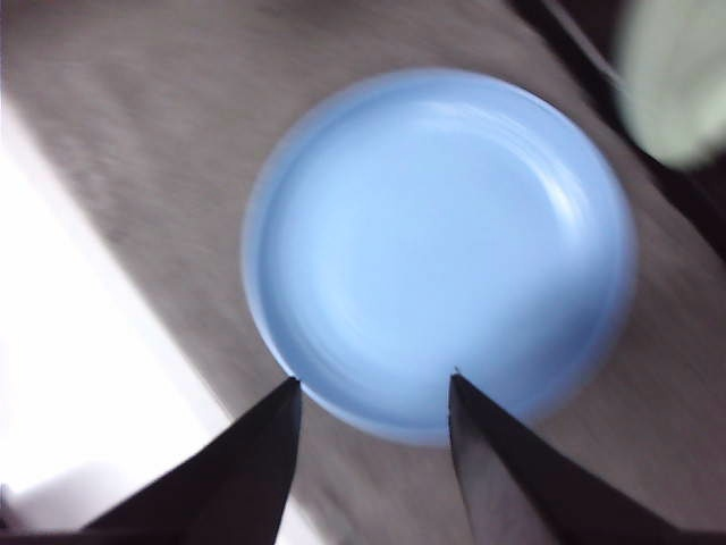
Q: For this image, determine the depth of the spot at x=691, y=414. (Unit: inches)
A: around 11.2 in
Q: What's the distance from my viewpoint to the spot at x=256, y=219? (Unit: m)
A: around 0.269 m
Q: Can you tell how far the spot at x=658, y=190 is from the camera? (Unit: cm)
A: around 29.8 cm
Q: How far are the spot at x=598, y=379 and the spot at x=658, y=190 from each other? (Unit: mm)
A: around 115 mm
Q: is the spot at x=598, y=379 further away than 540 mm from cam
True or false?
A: false
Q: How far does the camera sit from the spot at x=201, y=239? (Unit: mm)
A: around 294 mm
